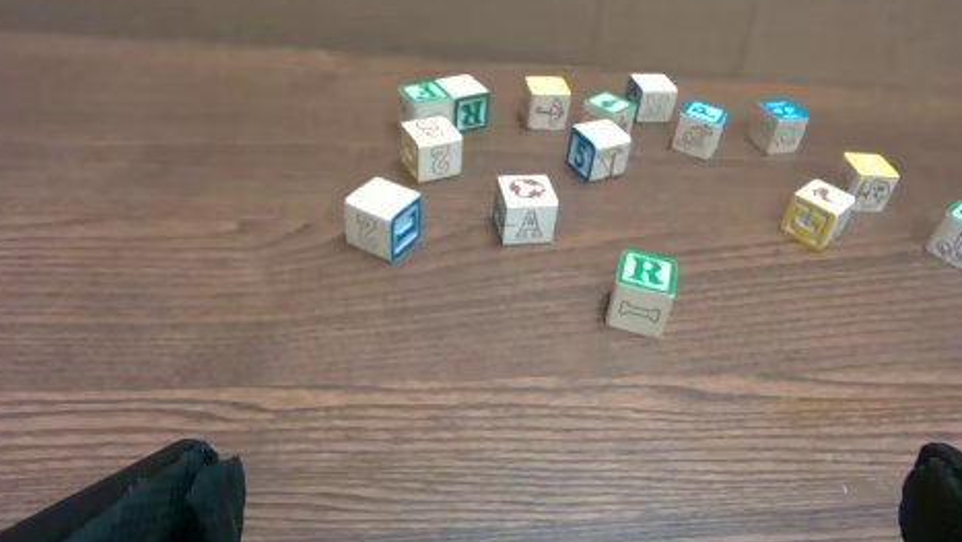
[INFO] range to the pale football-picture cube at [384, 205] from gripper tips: 11.1 inches
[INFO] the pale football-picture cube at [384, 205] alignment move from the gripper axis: left: 3.4 inches, then down: 2.6 inches
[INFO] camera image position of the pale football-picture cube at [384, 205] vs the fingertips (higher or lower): higher
